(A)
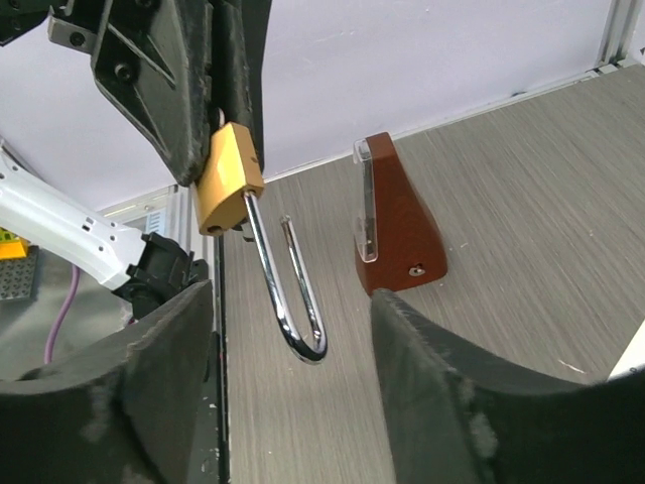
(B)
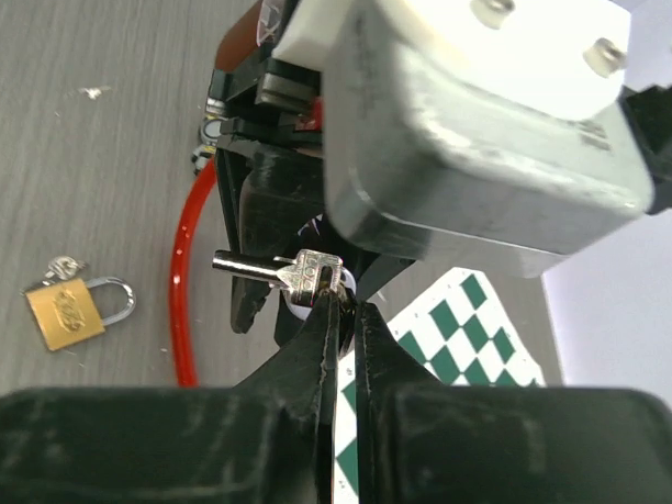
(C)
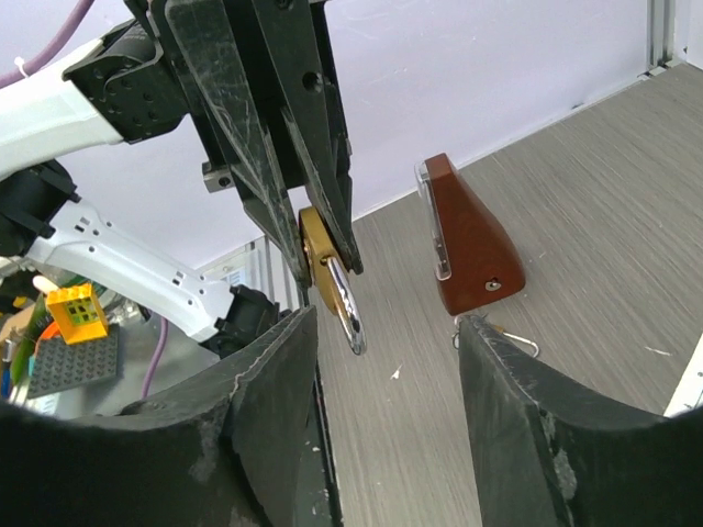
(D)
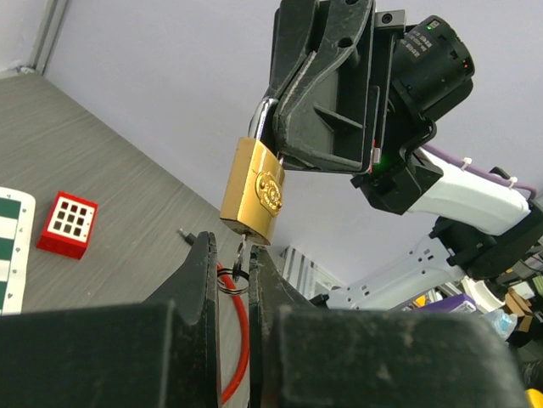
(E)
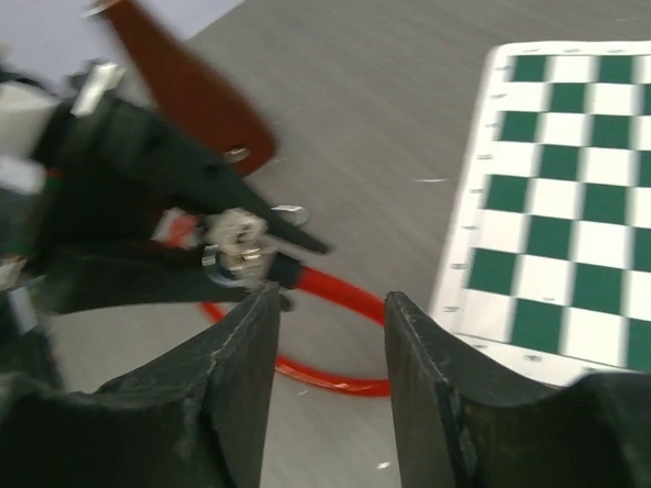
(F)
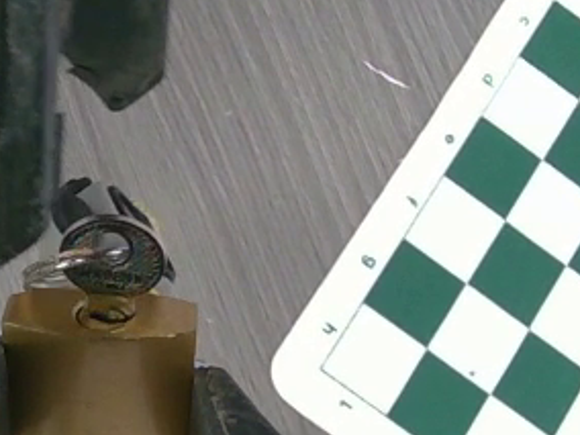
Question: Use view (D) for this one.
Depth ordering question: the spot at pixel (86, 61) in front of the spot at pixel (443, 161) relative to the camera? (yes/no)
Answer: no

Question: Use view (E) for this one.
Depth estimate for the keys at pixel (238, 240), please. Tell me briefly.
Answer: Looks like 0.193 meters.

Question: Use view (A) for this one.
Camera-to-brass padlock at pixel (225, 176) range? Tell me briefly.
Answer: I'd say 0.135 meters.

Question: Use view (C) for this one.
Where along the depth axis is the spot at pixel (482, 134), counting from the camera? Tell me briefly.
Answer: The camera is 0.841 meters from the spot at pixel (482, 134).

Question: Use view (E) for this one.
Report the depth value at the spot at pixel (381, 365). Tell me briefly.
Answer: Around 0.362 meters.

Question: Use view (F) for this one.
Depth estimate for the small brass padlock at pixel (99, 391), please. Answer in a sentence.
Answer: The camera is 0.132 meters from the small brass padlock at pixel (99, 391).

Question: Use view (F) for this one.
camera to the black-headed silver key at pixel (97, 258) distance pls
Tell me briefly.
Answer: 0.143 meters from the camera.

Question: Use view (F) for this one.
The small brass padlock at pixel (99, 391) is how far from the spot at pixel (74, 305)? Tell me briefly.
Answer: Close to 0.014 meters.

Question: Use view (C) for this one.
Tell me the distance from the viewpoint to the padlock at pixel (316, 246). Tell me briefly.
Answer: Approximately 0.189 meters.

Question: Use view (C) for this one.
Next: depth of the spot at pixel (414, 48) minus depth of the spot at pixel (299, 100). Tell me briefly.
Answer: Roughly 0.523 meters.

